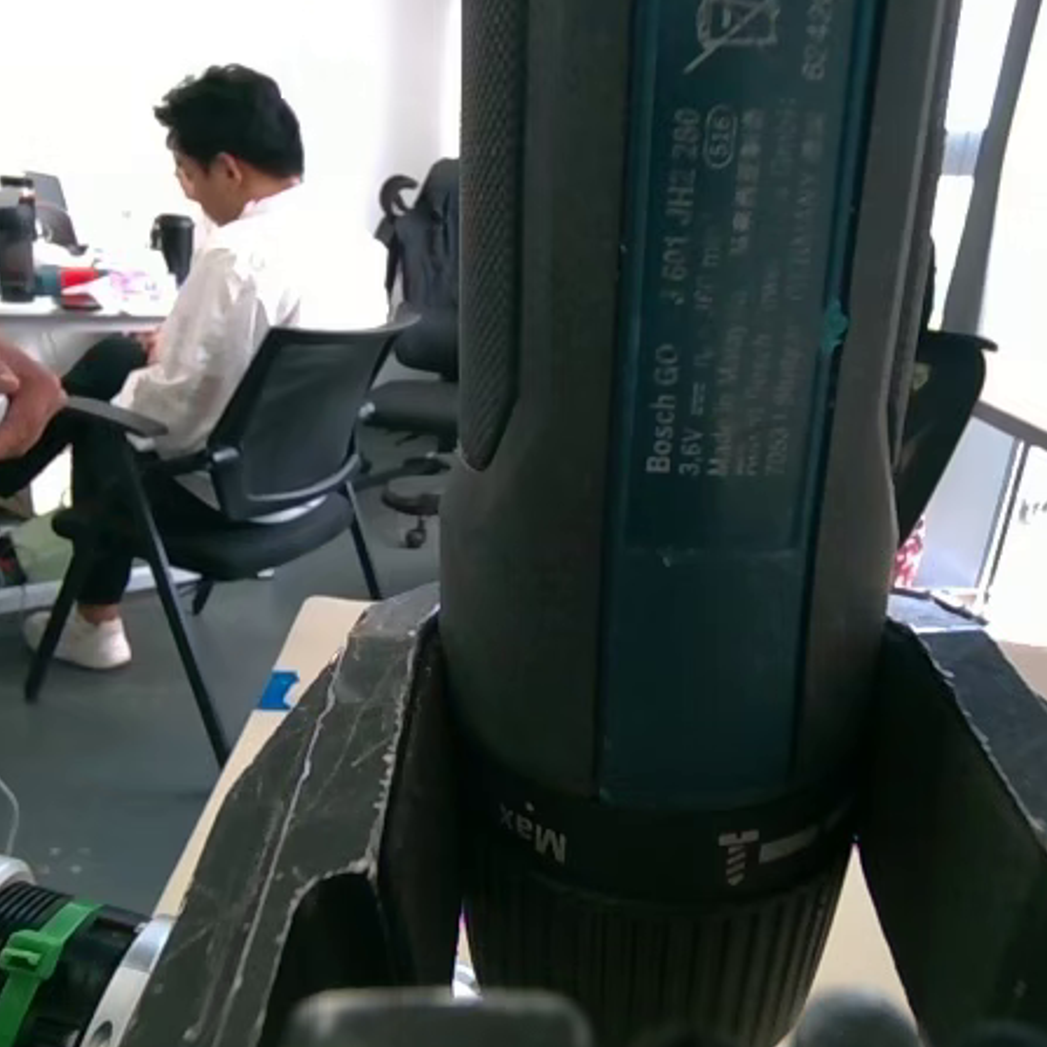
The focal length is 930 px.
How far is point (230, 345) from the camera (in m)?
1.438
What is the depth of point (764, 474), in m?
0.062
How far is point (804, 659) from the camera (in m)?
0.068
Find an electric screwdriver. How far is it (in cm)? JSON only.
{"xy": [699, 193], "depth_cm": 5.8}
